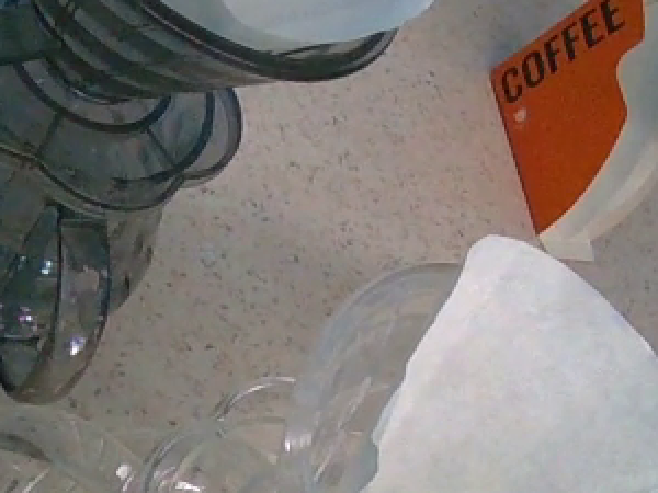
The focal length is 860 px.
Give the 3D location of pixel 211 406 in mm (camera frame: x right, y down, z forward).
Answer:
(-47, 64, 335)

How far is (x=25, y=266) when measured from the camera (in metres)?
0.261

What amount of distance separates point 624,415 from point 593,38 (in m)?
0.351

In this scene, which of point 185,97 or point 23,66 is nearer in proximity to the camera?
point 23,66

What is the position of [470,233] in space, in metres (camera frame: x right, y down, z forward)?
(0.079, -0.007, 0.481)

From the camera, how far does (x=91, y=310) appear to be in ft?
0.770

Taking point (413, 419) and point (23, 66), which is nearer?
point (413, 419)

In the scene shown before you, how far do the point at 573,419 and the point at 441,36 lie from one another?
0.387m

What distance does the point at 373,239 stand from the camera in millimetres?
432

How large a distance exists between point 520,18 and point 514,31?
2.1 centimetres

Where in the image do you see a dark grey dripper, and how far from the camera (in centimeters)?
(1, 136), 21.7 centimeters

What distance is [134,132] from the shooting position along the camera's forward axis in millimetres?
242

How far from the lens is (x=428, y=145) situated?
1.612 ft

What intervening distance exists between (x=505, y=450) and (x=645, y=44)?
0.339 meters

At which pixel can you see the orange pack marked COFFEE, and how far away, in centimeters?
(575, 110), 50.2 centimeters

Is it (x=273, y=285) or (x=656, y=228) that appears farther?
(x=656, y=228)

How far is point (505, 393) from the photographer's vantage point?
0.655 ft

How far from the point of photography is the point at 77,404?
0.303m

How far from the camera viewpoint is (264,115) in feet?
1.386
